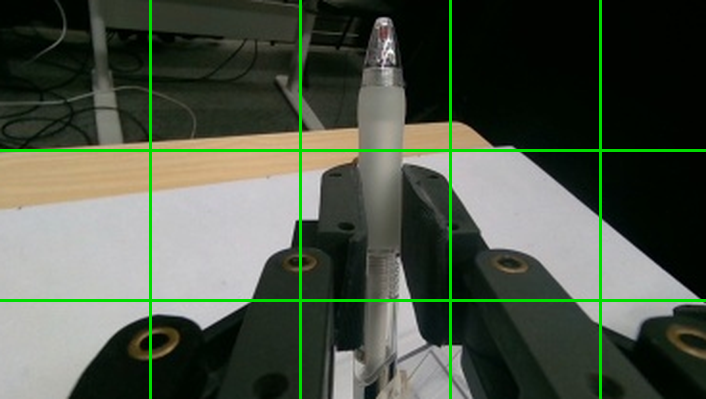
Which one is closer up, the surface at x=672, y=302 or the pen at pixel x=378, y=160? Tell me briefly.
I'd say the pen at pixel x=378, y=160.
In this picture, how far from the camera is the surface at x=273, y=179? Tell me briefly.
Maybe 41.0cm.
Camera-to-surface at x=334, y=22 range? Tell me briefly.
Maybe 236.9cm.
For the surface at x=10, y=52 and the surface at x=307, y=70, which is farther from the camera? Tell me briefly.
I'd go with the surface at x=307, y=70.
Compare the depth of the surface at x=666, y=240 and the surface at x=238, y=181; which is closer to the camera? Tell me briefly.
The surface at x=238, y=181 is in front.
